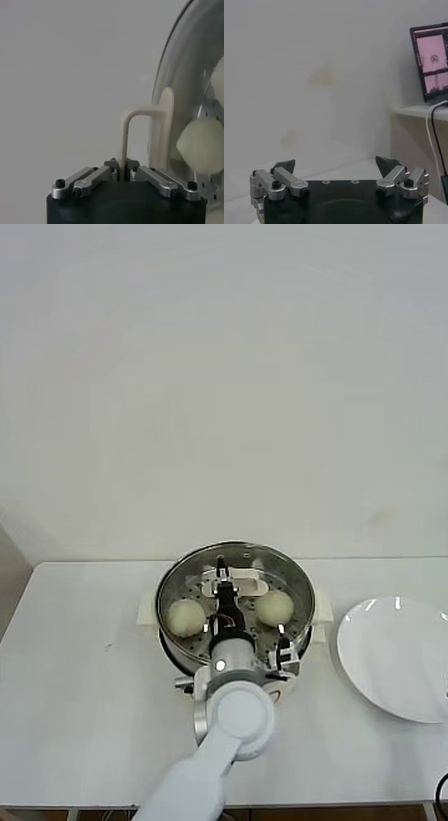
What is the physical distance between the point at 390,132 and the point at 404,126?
0.062m

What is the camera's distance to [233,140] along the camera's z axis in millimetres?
602

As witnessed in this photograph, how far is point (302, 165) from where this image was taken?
669 millimetres

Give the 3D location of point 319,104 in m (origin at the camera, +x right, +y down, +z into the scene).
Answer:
(-0.055, -0.025, 0.675)

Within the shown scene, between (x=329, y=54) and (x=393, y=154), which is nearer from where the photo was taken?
(x=329, y=54)

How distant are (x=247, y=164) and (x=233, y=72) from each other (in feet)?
0.939

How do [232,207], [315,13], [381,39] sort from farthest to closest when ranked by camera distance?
[381,39]
[315,13]
[232,207]

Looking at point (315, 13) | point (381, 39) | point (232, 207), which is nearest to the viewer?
point (232, 207)

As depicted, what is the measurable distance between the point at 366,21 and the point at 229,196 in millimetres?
733

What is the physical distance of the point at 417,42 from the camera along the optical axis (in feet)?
2.223

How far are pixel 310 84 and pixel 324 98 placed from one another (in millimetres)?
66

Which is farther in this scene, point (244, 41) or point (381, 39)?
point (381, 39)

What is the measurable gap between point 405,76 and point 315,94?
35.1 cm

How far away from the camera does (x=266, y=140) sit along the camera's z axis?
63.1 cm

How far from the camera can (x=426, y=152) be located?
808 millimetres

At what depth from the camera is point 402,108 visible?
28.79 inches

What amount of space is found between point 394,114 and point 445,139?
0.217 m

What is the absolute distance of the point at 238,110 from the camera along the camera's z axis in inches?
23.67

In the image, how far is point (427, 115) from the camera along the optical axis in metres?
0.553

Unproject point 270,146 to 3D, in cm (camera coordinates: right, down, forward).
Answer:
(-21.1, 11.1, 63.5)

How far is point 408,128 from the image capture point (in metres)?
0.778

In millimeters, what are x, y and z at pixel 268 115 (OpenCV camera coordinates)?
(-214, 11, 629)

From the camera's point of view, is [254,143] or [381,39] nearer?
[254,143]
